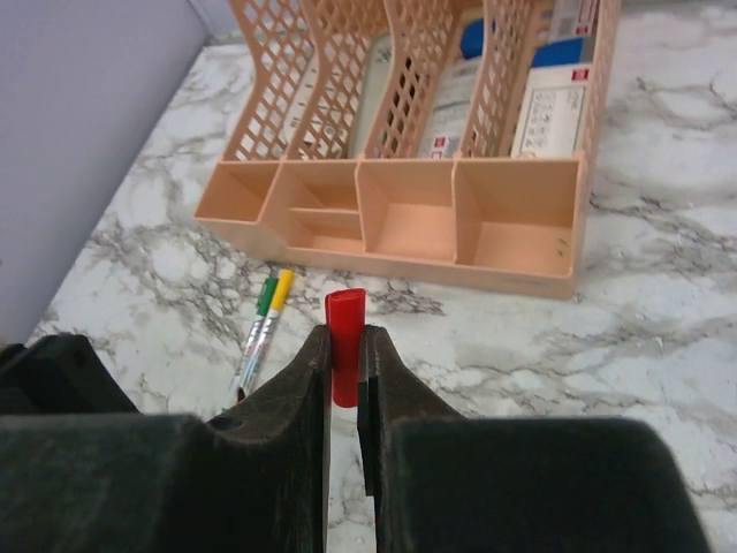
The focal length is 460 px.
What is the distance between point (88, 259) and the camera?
628mm

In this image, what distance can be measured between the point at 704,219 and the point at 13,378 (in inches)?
16.13

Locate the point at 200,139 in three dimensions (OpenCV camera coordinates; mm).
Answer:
(-236, -193, 629)

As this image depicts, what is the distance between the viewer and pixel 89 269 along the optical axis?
0.617m

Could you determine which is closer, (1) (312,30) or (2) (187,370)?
(1) (312,30)

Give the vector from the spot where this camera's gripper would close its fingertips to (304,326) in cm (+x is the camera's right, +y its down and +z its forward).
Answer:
(-5.5, 2.7, 27.8)

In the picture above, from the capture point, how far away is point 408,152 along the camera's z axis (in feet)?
1.408

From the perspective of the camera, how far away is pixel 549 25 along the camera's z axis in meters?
0.428

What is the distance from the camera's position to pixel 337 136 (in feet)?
1.519

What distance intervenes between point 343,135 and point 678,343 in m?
0.355

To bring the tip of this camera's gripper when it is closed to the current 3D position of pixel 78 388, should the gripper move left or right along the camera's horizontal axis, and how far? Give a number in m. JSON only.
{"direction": "left", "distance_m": 0.110}

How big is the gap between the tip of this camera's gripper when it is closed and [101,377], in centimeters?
11.9

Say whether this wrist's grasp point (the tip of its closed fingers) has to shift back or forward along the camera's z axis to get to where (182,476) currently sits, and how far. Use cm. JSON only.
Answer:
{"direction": "back", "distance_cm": 11.3}

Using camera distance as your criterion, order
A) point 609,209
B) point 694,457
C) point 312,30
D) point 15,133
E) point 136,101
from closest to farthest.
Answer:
point 694,457, point 609,209, point 312,30, point 15,133, point 136,101

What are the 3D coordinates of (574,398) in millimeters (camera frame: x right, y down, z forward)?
(140, 82, 310)

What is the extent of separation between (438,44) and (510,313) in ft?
0.941

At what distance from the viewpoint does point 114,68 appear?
65.6cm

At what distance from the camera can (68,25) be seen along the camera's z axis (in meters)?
0.598

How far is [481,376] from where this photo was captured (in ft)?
1.120

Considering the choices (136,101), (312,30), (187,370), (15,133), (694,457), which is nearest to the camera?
(694,457)

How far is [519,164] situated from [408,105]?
0.530 ft

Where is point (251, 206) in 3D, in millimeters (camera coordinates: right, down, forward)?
(-122, -74, 466)

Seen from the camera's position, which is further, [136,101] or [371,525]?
[136,101]

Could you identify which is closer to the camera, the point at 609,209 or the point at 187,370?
the point at 609,209

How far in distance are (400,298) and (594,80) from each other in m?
0.221

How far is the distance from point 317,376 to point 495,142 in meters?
0.348

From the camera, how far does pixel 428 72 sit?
44.6 centimetres
